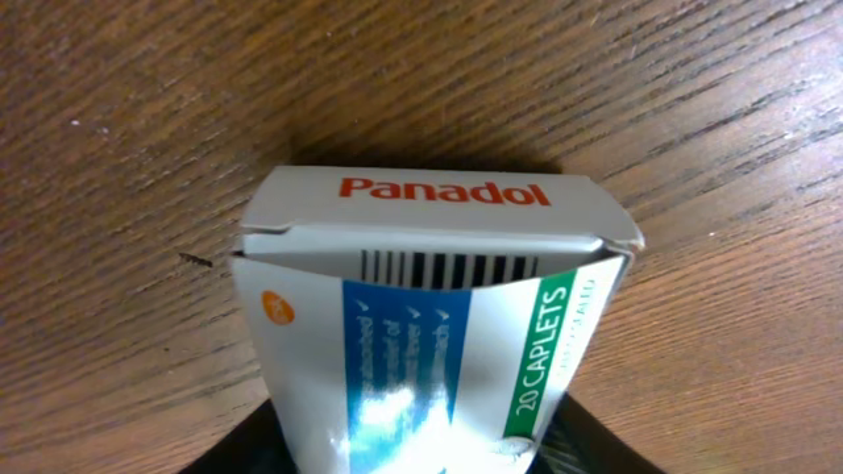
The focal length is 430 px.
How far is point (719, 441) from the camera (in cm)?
12.7
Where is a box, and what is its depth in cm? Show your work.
Location: (428, 278)
Edge pixels: (247, 318), (594, 328)
Span in the image = √((594 - 247)² + (328 - 318)²) = 347 px
Physical span ≈ 4.7 cm
Depth = focal length × physical span / span in the image = 430 × 4.7 / 347 = 5.8 cm
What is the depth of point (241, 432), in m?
0.065
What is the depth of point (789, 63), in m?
0.066
